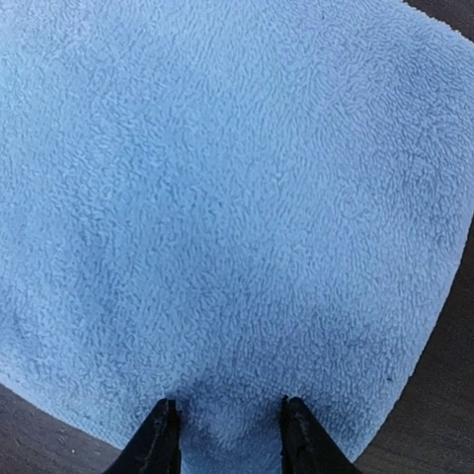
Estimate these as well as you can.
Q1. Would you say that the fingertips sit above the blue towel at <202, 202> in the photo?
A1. no

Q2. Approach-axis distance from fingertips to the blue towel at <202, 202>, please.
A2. 2.3cm

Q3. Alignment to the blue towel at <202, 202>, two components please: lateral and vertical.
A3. 0.8cm to the left, 5.9cm up

